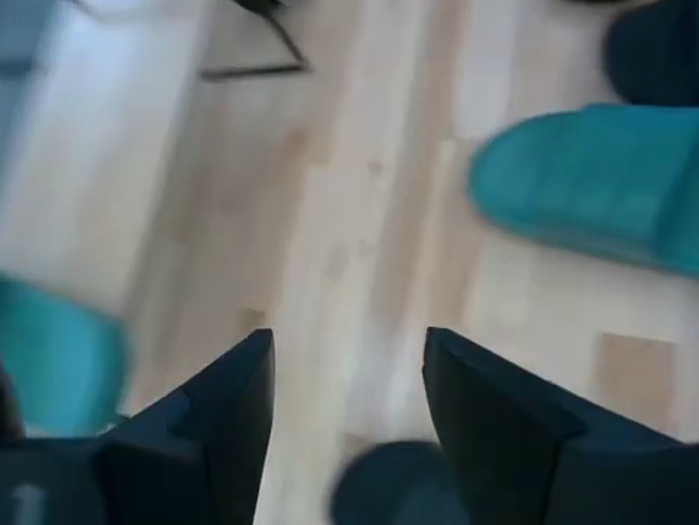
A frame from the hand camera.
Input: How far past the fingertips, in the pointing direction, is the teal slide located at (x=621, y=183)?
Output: 19.2 cm
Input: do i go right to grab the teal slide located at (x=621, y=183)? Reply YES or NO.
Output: YES
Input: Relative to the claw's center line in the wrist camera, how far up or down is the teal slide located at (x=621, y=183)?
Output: up: 0.6 cm
